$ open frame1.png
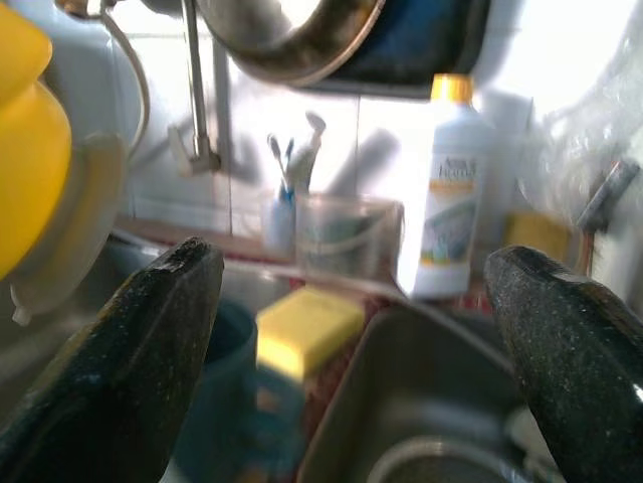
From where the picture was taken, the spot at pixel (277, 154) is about 46 centimetres away.
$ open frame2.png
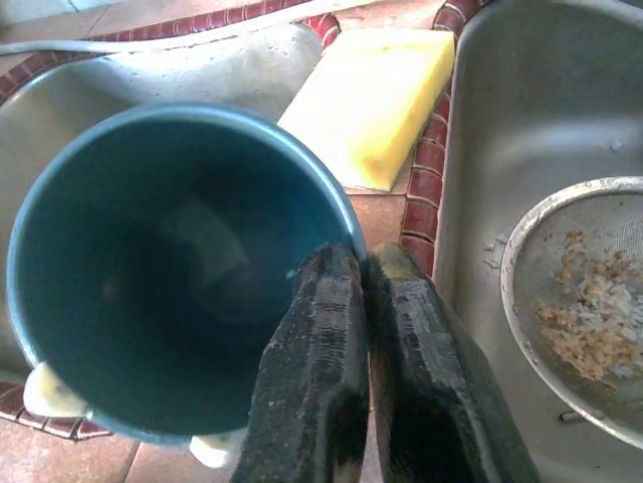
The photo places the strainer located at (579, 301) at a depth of 29 centimetres.
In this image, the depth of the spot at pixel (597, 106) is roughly 33 centimetres.
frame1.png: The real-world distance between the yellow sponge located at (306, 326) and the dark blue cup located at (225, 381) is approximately 16 centimetres.
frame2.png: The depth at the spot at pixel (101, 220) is 12 centimetres.
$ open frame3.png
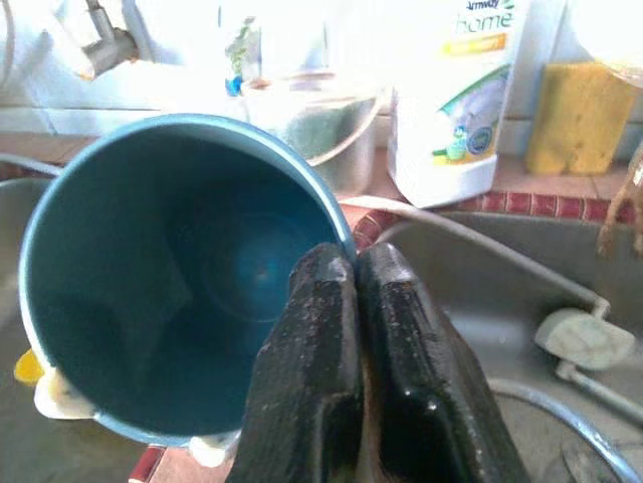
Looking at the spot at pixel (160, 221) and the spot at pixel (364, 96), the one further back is the spot at pixel (364, 96).
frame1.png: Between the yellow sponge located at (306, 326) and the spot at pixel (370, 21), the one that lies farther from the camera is the spot at pixel (370, 21).
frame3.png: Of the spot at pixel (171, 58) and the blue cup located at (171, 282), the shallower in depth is the blue cup located at (171, 282).
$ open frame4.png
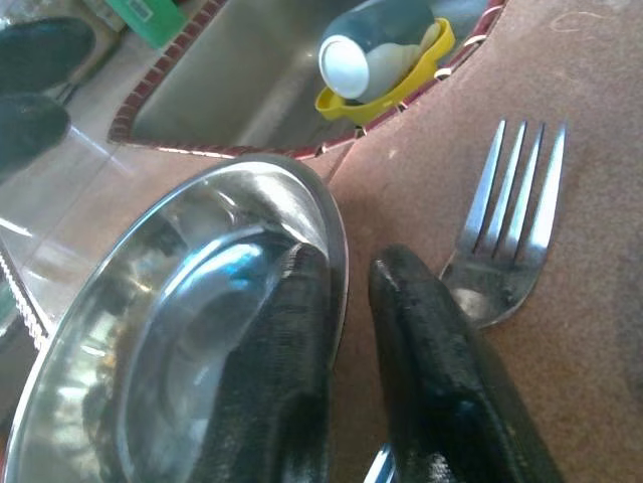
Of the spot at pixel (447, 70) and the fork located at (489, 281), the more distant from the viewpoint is the spot at pixel (447, 70).
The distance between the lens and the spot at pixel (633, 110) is 11 centimetres.
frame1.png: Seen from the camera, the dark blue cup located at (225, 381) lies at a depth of 19 centimetres.
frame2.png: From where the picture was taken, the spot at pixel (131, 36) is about 41 centimetres away.
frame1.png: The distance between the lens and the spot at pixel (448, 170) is 40 centimetres.
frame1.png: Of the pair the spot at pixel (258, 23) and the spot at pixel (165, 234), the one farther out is the spot at pixel (165, 234).
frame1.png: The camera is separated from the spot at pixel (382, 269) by 48 centimetres.
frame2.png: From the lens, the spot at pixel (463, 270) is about 34 centimetres away.
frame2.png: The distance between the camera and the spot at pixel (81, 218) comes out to 11 centimetres.
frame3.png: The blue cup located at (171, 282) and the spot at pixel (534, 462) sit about 32 centimetres from each other.
